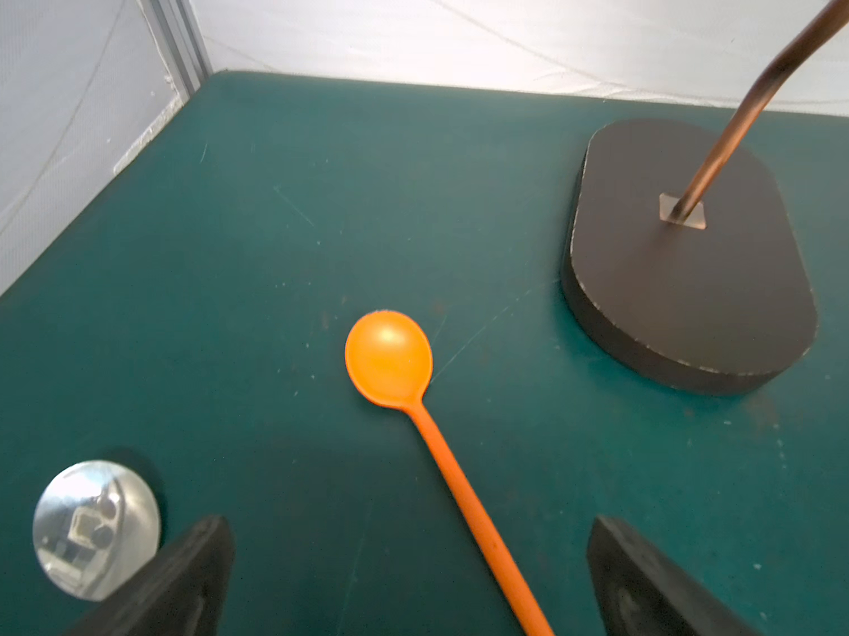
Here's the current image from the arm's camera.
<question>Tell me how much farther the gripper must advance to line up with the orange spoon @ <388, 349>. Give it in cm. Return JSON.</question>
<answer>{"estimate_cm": 8.8}</answer>
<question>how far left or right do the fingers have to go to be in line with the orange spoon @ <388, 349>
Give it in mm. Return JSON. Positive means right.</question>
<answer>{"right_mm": -10}</answer>
